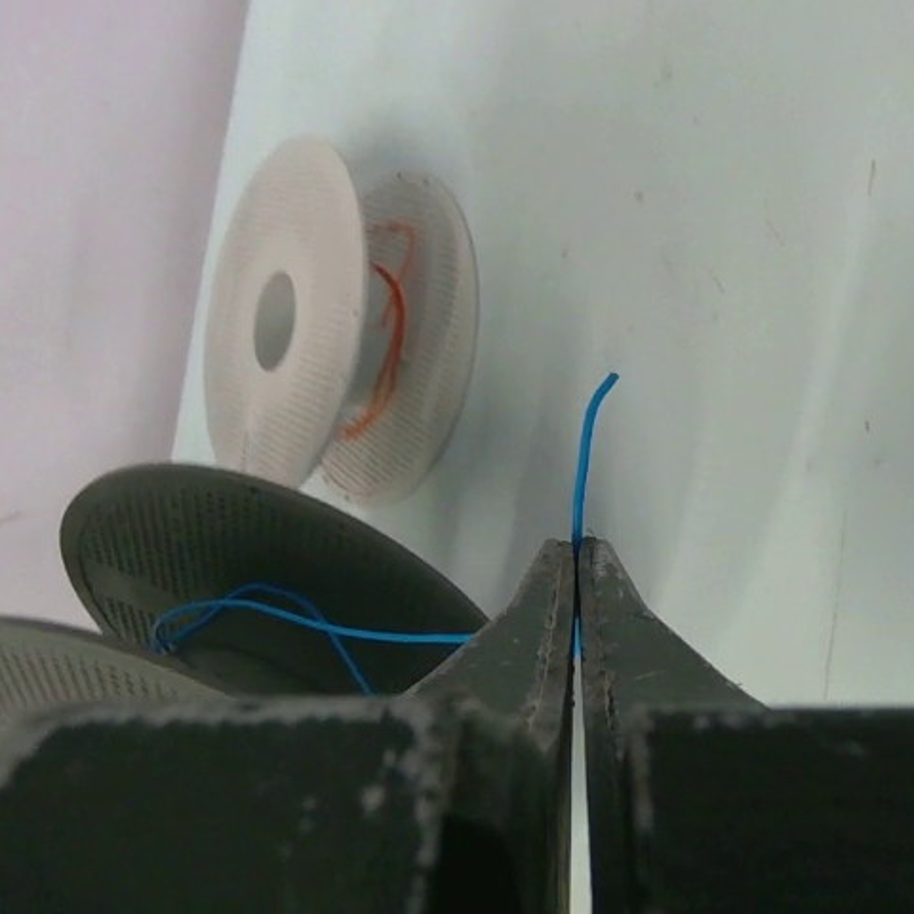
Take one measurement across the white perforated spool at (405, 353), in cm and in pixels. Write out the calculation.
Real span ≈ 18.4 cm
Edge pixels: (383, 504), (432, 178)
Span in the image = √((432 − 383)² + (504 − 178)²) = 330 px
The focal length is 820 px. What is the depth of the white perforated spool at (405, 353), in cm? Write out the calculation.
Depth = focal length × real span / span in the image = 820 × 18.4 / 330 = 45.7 cm
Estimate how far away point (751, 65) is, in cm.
30.3
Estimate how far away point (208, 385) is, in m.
0.503
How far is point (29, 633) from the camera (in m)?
0.218
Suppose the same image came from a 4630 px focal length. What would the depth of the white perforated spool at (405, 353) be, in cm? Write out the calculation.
Depth = focal length × real span / span in the image = 4630 × 18.4 / 330 = 258.2 cm
